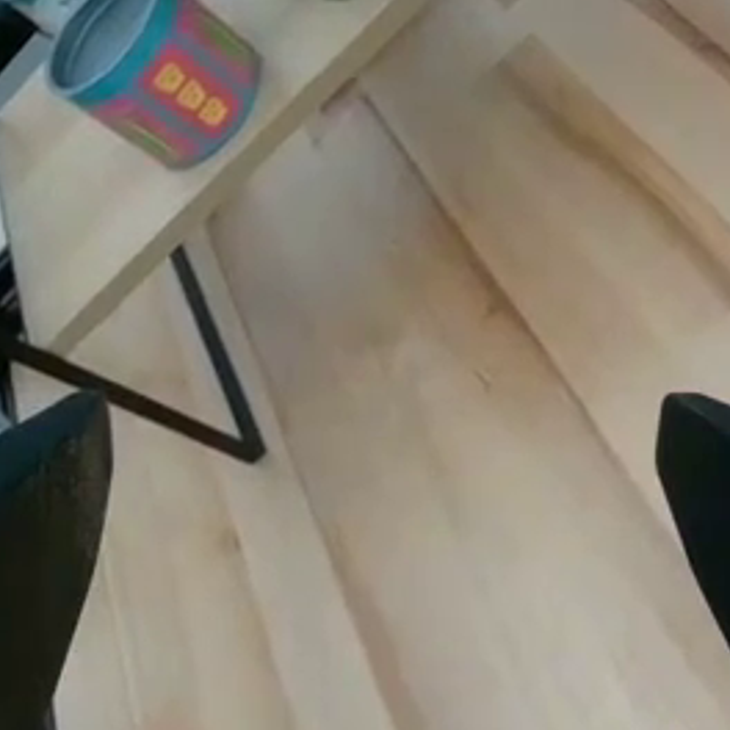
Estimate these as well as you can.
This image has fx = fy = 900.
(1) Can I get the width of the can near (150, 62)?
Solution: The can near (150, 62) measures 7.9 cm across.
